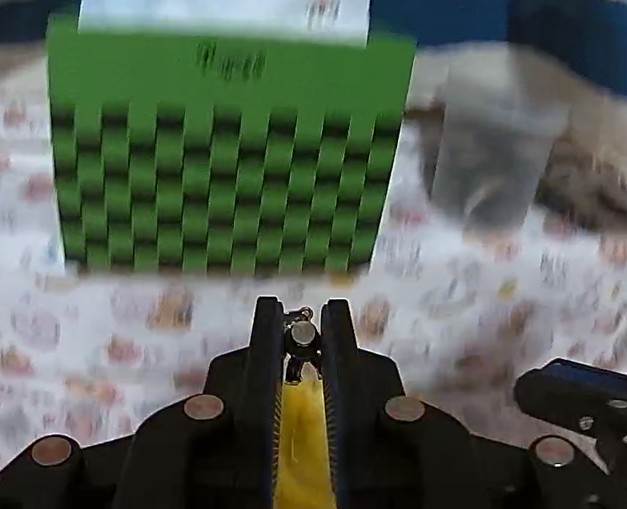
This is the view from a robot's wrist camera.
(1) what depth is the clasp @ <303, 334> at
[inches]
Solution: about 4.6 inches
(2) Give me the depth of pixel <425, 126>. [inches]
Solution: about 15.5 inches
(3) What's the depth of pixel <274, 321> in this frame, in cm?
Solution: about 11.1 centimeters
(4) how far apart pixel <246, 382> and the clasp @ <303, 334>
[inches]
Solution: about 1.1 inches
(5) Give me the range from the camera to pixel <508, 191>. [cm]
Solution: about 32.8 centimeters
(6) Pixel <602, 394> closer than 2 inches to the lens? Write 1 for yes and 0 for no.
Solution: 0
